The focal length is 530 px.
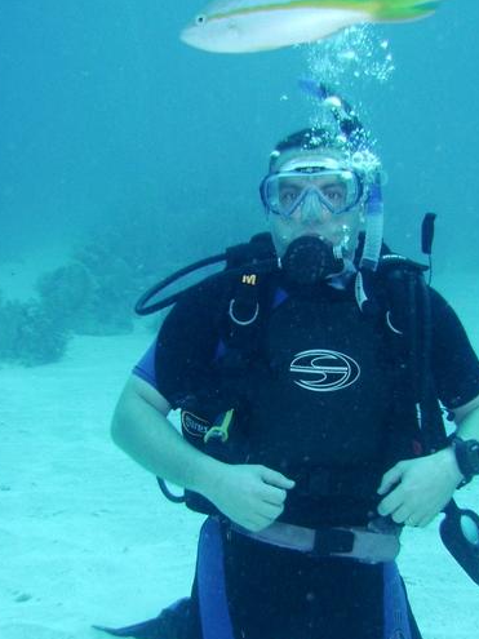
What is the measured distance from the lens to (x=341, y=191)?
2568mm

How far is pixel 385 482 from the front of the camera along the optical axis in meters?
1.91

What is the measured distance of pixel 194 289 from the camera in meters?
2.46

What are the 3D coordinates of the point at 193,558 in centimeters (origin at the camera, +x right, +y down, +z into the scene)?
(-35, 181, 385)

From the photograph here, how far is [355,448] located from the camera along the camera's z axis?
213cm

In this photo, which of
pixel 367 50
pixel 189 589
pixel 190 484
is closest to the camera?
pixel 190 484

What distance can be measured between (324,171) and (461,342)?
1.00 meters

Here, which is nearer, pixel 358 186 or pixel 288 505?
pixel 288 505

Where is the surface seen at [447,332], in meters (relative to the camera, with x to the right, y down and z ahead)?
(0.93, 0.06, 2.34)

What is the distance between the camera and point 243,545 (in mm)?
2300

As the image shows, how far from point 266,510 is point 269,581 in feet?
1.92

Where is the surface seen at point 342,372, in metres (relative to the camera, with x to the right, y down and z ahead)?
(0.43, 0.22, 2.19)

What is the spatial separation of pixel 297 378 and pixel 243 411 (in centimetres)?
28

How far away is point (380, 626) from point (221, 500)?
37.6 inches

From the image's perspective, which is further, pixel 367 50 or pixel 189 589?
pixel 367 50

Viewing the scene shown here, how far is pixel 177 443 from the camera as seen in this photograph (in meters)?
2.17

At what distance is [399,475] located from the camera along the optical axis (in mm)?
1919

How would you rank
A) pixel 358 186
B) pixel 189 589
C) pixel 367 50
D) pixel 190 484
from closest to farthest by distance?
pixel 190 484, pixel 358 186, pixel 189 589, pixel 367 50

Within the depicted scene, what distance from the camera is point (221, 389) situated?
90.6 inches

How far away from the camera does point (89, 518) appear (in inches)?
168

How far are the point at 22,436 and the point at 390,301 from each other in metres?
5.02

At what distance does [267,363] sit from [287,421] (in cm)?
27
